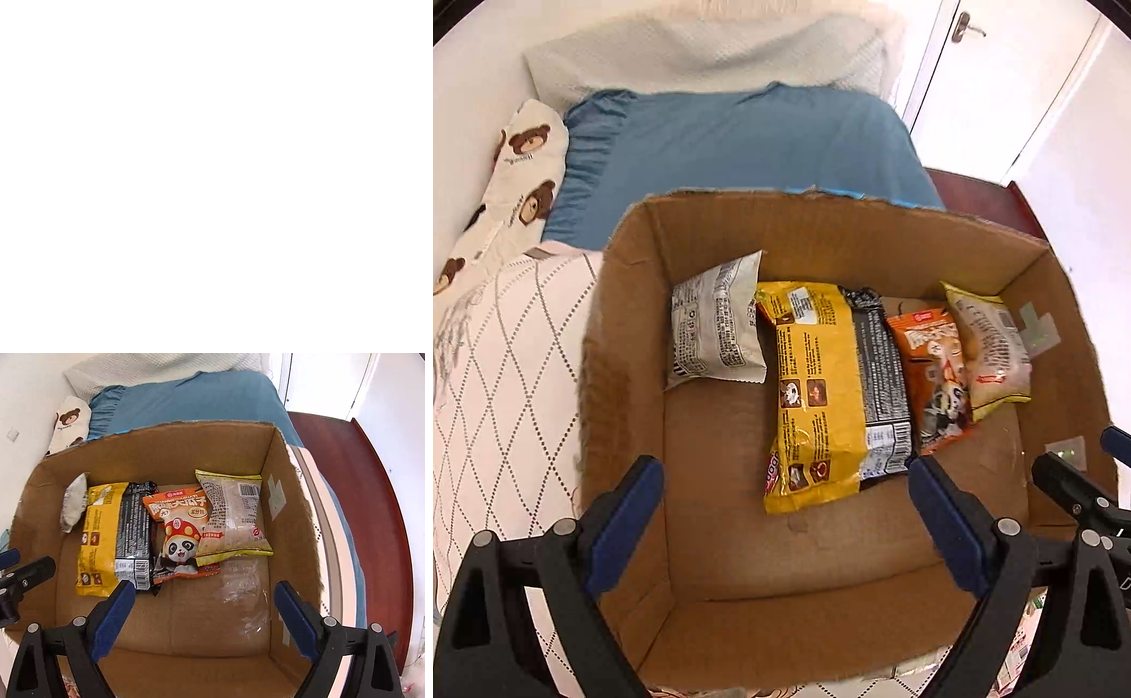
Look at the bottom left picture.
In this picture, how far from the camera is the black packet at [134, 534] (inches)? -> 8.0
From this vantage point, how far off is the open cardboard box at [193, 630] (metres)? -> 0.186
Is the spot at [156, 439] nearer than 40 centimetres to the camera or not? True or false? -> true
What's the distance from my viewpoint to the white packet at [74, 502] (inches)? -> 8.2
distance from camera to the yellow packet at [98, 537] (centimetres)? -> 19.7
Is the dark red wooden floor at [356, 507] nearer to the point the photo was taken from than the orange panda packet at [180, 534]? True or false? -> false
